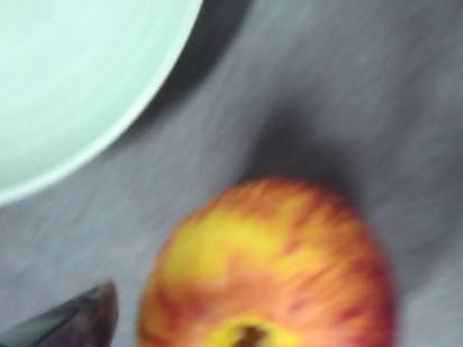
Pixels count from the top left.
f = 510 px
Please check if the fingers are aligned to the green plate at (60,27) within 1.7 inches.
No.
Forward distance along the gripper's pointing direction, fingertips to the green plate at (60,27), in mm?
Estimated 62 millimetres.
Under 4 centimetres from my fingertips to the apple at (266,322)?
Yes.
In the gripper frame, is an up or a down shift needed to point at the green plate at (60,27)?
Go up.
